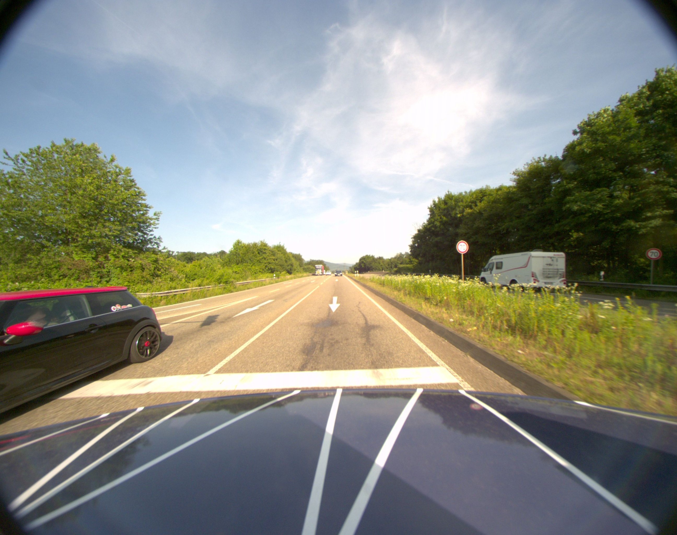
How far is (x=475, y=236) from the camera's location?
29210mm

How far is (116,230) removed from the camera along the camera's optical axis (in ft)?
48.7

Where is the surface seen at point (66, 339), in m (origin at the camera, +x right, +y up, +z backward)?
(-3.63, -0.91, -3.16)

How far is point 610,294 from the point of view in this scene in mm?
13978

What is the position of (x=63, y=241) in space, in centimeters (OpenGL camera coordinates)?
(-1709, 178, -1469)

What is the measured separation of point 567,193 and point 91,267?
3251 centimetres

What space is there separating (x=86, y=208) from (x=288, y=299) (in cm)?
1278

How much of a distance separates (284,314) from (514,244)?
2990cm

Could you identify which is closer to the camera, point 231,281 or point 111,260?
point 111,260

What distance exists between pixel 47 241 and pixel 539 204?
122 ft

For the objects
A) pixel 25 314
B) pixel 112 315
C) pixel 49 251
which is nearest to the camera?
pixel 25 314

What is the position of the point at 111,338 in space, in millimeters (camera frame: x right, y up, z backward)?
(-3508, -1058, -3656)

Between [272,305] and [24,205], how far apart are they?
50.0 feet

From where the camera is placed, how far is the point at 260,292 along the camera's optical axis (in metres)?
20.7

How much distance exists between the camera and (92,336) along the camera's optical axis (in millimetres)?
3581

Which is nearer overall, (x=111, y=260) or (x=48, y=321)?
(x=48, y=321)

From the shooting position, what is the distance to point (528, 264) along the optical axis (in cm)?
1499

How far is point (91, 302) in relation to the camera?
375cm

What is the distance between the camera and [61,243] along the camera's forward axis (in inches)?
620

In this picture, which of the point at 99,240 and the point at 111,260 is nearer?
the point at 99,240

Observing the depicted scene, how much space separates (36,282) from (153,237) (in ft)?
26.1

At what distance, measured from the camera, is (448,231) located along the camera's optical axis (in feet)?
131

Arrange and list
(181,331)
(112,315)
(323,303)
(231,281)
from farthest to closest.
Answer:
(231,281)
(323,303)
(181,331)
(112,315)
